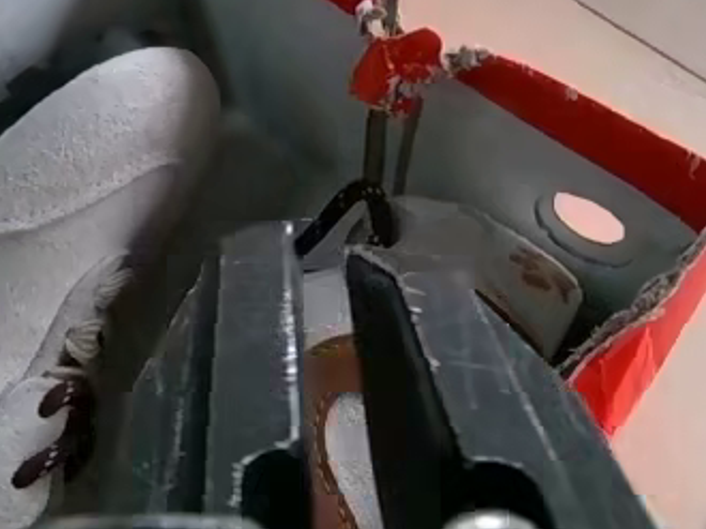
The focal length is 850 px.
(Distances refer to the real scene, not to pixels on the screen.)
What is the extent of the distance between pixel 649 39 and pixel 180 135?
0.156 m

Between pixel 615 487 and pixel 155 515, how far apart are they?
0.037 m

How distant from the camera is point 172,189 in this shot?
20.0cm

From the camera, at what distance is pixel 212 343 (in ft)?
0.252

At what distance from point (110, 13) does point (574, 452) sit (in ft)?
0.562

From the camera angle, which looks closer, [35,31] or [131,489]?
[131,489]

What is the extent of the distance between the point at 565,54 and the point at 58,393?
0.181 meters

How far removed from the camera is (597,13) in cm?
27.3

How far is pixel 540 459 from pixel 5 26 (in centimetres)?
15.7

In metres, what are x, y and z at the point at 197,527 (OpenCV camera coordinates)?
(-0.011, 0.019, 0.061)

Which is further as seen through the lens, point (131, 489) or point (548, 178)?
point (548, 178)

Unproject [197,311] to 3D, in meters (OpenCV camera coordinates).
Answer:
(-0.015, 0.005, 0.082)

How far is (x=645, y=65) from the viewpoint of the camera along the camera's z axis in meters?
0.264

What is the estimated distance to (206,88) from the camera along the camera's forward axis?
20.4 cm

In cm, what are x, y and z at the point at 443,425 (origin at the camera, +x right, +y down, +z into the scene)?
(0.7, 1.3, 7.2)

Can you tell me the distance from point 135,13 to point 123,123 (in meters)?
0.043

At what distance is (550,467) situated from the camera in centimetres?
7.1

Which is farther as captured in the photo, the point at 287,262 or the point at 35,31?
the point at 35,31

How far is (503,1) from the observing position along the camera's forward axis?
0.897ft

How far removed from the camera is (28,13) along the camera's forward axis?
0.182 m

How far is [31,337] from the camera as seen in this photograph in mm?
171
